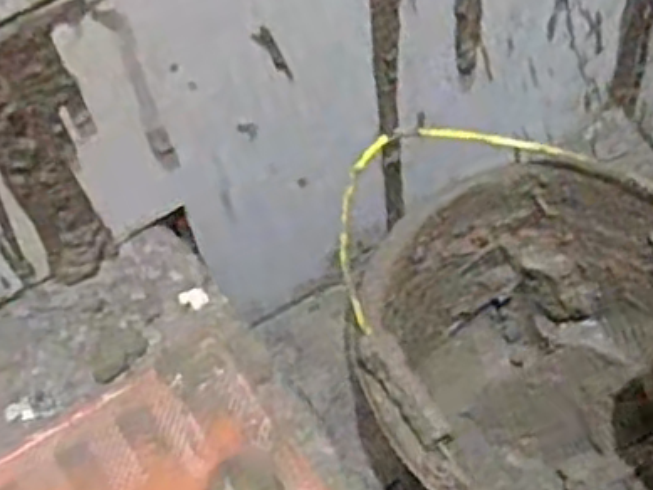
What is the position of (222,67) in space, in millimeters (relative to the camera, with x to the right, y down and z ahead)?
(-63, -107, 603)

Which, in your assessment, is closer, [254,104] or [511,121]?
[254,104]

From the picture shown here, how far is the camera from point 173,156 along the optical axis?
62.6 cm

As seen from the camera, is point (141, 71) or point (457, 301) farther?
point (457, 301)

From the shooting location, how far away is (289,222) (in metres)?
0.738

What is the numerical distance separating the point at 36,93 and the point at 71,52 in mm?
29

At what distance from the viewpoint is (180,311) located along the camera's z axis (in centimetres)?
63.2

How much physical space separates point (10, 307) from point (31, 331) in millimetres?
21

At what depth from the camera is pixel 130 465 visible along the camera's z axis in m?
0.517

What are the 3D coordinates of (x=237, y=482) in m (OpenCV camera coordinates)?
(-0.047, 0.124, 0.495)

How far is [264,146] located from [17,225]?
174 mm

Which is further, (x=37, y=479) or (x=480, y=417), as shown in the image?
(x=480, y=417)

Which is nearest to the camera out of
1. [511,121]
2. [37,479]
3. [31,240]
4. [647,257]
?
[37,479]

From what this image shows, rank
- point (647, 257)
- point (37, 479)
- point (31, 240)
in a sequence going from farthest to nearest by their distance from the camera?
point (647, 257) > point (31, 240) > point (37, 479)

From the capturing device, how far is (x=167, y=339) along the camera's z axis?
61.3 cm

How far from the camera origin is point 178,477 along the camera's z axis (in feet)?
1.664

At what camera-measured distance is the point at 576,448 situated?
676mm

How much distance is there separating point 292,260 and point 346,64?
17.0cm

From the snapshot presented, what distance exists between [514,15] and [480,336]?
0.800 ft

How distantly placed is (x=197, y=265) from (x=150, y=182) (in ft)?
0.227

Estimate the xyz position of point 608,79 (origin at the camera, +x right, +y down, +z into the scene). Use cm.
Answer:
(25.4, -14.8, 86.7)

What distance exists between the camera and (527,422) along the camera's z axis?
2.288 ft

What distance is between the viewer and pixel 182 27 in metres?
0.563
